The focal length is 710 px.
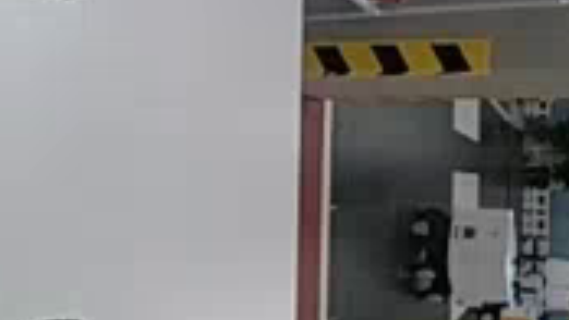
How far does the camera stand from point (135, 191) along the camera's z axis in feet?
1.342

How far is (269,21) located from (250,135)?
9.9cm

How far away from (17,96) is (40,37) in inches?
1.22

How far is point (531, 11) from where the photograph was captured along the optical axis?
1.986 meters

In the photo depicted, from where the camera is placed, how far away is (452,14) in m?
2.071

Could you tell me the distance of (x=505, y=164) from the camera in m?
11.185

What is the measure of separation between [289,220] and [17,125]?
0.318 metres

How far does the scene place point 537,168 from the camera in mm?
11270

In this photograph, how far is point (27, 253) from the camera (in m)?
0.335

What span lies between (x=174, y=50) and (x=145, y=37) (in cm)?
3.2

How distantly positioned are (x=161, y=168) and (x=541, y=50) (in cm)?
178.2

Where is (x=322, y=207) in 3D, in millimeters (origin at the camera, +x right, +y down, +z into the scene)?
(177, 211, 3165)

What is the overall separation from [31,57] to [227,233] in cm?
21.6

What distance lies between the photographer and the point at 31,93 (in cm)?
33.4

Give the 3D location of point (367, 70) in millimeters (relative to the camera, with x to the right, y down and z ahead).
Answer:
(265, -280, 2191)

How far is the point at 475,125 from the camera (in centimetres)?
802.5

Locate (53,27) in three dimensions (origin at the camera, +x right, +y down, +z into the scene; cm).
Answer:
(-10.8, -6.3, 34.7)

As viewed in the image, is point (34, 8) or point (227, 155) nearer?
point (34, 8)

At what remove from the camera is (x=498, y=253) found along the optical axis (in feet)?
15.678
